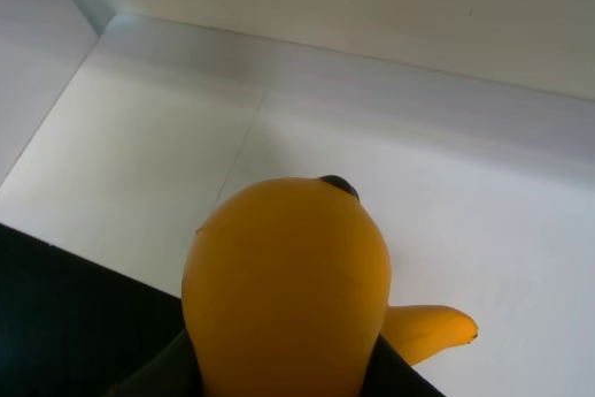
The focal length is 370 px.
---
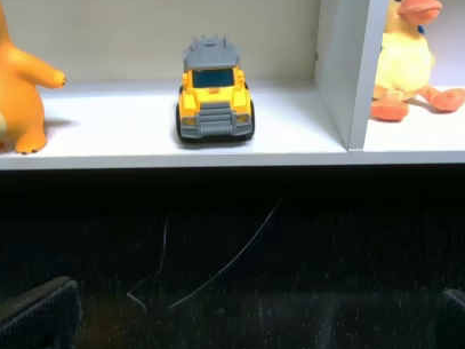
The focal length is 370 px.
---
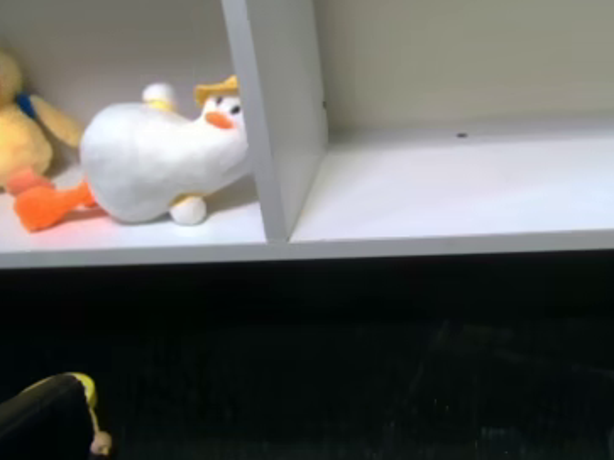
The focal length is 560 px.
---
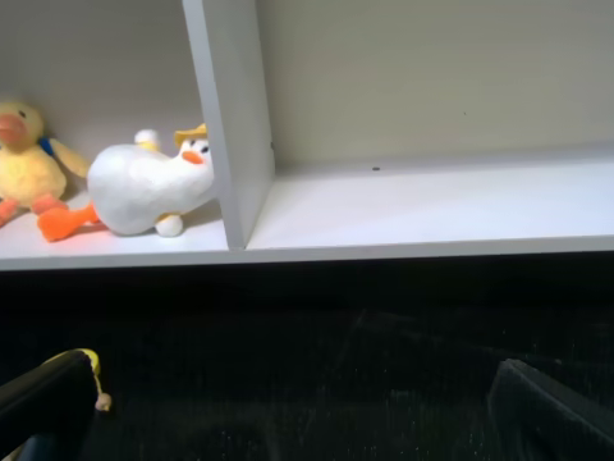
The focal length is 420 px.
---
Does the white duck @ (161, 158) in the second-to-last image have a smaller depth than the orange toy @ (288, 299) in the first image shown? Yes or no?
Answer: no
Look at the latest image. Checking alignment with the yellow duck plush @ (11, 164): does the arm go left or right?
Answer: left
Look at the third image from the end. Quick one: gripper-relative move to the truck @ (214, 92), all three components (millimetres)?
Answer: 32mm to the left, 17mm up and 218mm forward
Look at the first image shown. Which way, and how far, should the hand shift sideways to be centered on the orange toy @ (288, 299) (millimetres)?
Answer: 6mm to the right
